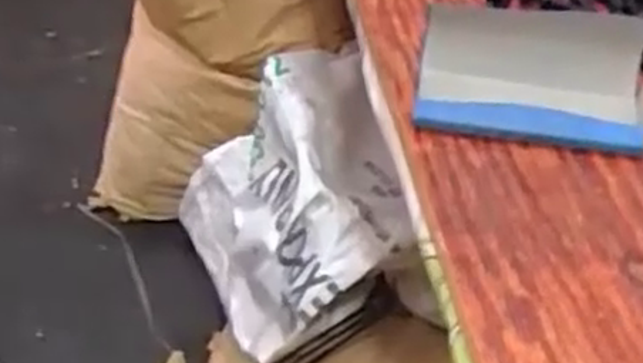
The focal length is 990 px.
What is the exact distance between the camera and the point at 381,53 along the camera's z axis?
0.764 meters

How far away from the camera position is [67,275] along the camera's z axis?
1.647 meters

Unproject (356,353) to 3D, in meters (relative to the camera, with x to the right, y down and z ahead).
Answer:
(0.038, 0.186, 1.075)

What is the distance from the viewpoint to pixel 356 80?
1.197 m

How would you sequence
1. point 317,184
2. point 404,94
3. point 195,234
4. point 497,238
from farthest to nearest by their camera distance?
1. point 195,234
2. point 317,184
3. point 404,94
4. point 497,238

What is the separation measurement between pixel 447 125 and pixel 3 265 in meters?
1.168

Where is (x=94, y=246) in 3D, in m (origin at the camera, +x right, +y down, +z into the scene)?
(-0.379, 0.109, 1.680)

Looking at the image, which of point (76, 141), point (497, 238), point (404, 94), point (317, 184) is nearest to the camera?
point (497, 238)

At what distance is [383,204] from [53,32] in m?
1.344

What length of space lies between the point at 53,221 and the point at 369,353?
0.841 metres

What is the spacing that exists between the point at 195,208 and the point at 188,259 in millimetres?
370

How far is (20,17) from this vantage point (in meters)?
2.205

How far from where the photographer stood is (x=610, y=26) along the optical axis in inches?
27.42

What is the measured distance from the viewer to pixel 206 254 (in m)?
1.276

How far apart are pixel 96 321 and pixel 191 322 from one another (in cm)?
15.5

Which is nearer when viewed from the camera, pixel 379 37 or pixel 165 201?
pixel 379 37

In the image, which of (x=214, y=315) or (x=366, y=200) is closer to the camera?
(x=366, y=200)

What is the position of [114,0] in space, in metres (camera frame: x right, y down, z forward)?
(-0.452, -0.395, 2.176)

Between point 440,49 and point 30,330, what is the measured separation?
1041mm

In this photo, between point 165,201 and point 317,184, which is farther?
point 165,201

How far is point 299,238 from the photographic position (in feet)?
3.379

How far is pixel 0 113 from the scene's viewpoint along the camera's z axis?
1951 mm

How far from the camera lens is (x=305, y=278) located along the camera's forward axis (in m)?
1.010
